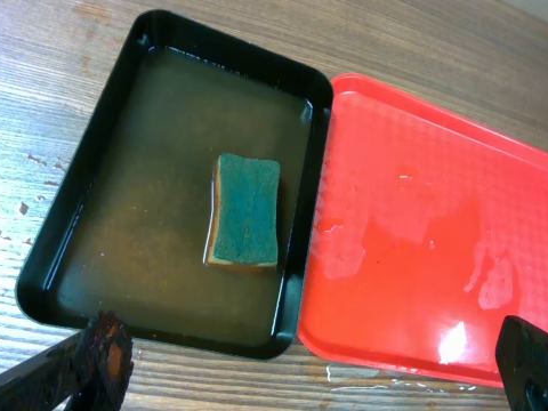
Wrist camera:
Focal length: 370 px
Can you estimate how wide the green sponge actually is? ~51 millimeters
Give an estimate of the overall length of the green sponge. ~91 millimeters
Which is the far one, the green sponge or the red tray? The red tray
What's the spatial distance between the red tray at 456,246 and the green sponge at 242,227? ~242 millimeters
